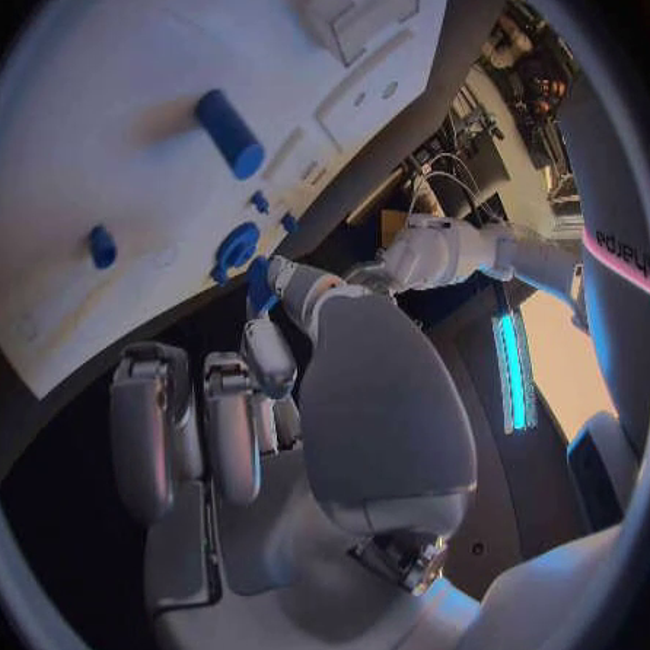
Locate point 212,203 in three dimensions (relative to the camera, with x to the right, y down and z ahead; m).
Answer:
(-0.091, -0.081, 0.132)

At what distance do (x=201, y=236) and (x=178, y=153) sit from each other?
3.71 inches

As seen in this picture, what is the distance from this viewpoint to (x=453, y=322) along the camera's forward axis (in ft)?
7.697

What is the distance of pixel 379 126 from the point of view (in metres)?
0.225

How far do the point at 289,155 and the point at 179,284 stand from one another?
16.4 centimetres

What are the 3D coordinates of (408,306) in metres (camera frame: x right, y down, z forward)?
(1.261, -0.223, 2.802)

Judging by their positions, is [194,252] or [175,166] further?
[194,252]

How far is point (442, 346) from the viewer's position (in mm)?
2245

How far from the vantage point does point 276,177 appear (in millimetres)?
167

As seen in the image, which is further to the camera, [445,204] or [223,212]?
[445,204]

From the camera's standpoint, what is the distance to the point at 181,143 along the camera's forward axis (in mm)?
68

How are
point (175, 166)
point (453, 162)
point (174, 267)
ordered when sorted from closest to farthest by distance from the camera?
point (175, 166) < point (174, 267) < point (453, 162)

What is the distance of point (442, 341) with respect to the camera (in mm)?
2295

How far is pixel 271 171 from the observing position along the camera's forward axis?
158mm

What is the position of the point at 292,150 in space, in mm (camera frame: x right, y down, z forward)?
(-28, -128, 152)

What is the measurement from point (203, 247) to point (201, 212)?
0.051m

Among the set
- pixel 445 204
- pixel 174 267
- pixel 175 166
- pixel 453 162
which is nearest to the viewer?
pixel 175 166

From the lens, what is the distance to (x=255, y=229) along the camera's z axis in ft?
0.712

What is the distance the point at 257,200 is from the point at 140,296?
0.139 metres

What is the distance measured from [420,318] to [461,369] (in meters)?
1.024

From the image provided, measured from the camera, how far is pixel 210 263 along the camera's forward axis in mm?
210

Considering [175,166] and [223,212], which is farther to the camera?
[223,212]

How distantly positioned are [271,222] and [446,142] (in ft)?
2.383
